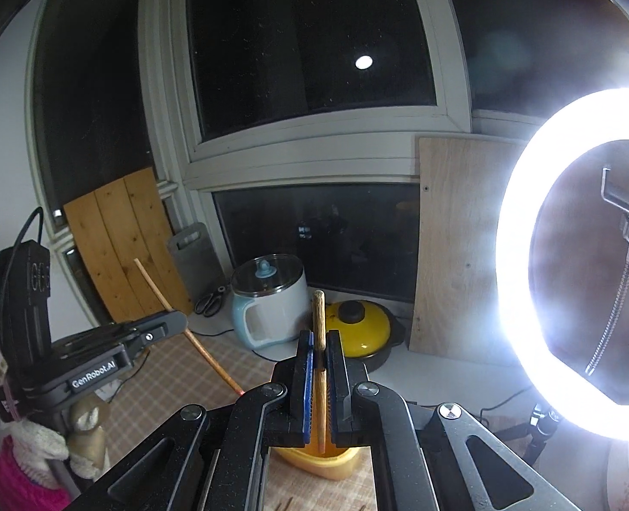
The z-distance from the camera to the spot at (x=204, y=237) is 0.765m.
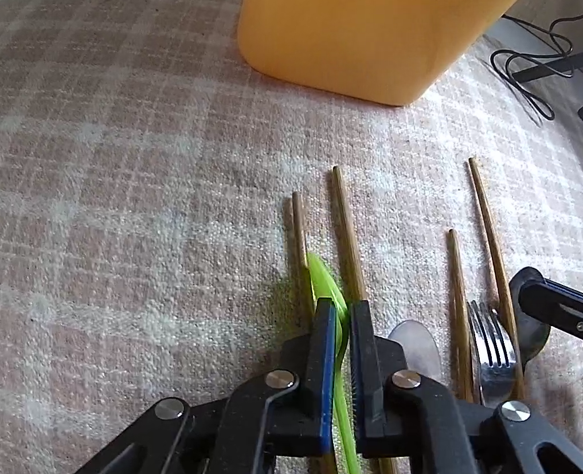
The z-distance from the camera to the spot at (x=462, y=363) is 0.143m.
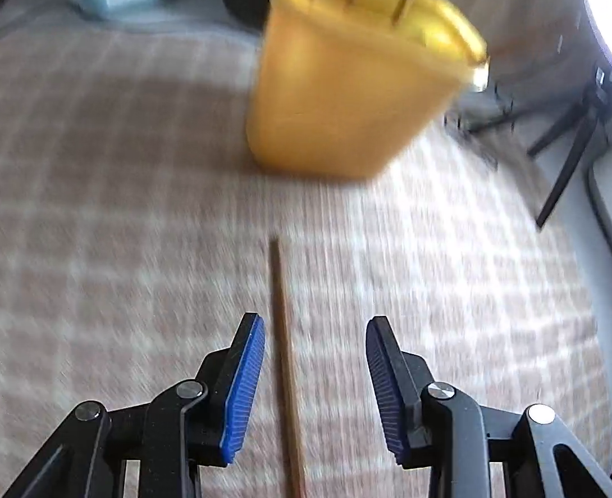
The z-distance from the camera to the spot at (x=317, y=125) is 0.208m.
